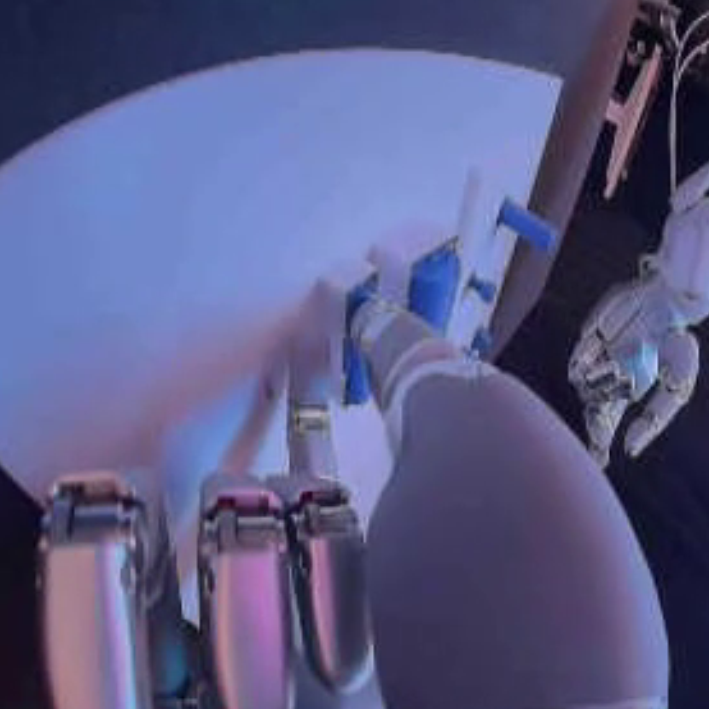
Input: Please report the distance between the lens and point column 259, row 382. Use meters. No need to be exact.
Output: 0.13 meters
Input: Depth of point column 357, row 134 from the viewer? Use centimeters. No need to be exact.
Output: 12 centimeters
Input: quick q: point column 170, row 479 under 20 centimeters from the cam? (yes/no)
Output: yes
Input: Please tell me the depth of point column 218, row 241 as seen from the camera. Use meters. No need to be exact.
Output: 0.09 meters
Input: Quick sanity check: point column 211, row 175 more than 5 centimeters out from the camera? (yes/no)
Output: yes
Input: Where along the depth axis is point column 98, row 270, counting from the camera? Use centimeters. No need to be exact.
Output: 7 centimeters
